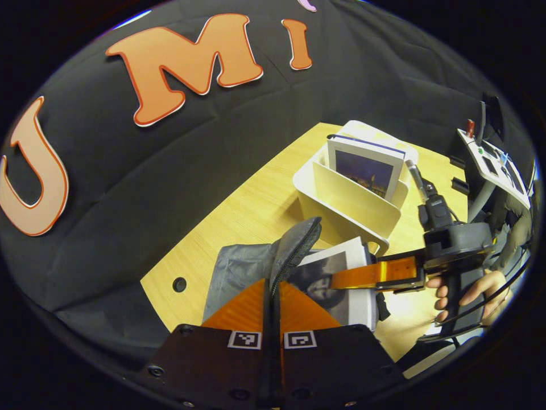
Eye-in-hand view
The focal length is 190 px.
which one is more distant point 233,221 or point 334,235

Point 233,221.

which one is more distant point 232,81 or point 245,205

Point 245,205.

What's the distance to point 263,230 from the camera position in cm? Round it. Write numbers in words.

Fifty-three centimetres.

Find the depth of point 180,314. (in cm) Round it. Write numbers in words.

Thirty-nine centimetres.

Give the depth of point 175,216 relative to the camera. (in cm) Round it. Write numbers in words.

Fifty centimetres.

